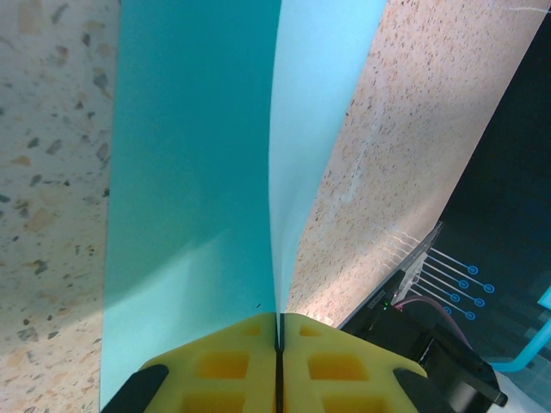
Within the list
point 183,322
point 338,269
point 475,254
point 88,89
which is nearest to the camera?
point 88,89

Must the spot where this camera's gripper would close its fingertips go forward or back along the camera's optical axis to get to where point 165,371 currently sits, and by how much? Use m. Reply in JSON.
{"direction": "back", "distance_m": 0.031}

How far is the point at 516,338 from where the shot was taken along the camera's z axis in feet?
2.074

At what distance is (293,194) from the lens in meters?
0.139

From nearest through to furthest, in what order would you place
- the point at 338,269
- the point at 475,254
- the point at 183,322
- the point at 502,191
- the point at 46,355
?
the point at 46,355
the point at 183,322
the point at 338,269
the point at 502,191
the point at 475,254

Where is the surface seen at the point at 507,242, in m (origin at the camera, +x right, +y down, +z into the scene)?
(0.415, 0.065, 0.592)

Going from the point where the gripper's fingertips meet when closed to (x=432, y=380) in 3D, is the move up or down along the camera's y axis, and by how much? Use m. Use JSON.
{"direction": "down", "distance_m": 0.153}

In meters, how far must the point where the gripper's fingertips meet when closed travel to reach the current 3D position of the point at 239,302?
0.056

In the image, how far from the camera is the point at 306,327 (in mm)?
79

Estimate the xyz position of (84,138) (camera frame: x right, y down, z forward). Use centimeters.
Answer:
(-3.7, -1.3, 6.5)

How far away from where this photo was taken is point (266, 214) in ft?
0.421

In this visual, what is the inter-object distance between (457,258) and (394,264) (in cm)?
29.2

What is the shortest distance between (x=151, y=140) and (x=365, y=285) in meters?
0.316

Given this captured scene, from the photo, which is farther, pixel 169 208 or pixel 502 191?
pixel 502 191

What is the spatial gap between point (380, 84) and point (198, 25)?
0.108m

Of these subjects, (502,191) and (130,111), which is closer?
(130,111)

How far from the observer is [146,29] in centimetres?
6.4

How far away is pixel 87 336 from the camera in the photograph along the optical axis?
8.9cm

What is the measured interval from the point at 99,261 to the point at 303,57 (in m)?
0.082

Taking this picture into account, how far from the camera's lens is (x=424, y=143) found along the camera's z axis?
10.54 inches

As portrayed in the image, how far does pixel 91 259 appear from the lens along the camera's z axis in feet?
0.258

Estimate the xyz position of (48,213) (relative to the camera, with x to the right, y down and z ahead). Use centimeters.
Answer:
(-4.5, 0.2, 6.6)

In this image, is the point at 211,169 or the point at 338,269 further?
the point at 338,269

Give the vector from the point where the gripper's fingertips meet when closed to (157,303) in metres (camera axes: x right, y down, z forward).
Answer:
(-0.038, -0.004, 0.011)

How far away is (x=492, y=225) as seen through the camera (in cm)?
60.1

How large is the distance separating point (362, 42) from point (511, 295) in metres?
0.675

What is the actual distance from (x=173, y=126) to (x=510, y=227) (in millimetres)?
669
